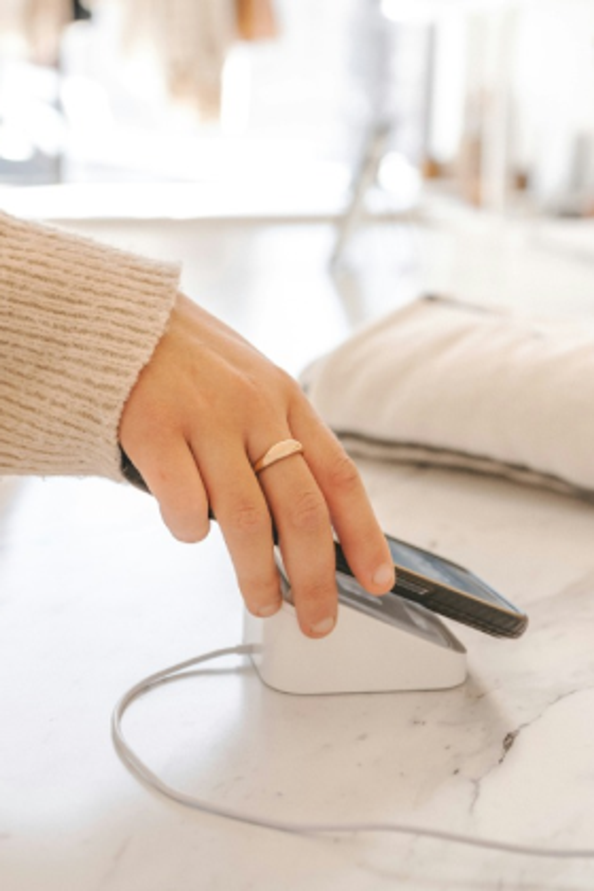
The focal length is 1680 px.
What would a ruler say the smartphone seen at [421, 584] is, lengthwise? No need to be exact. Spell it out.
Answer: one hundred fifty millimetres
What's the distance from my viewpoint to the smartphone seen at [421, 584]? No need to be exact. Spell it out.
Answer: five hundred eighty-one millimetres
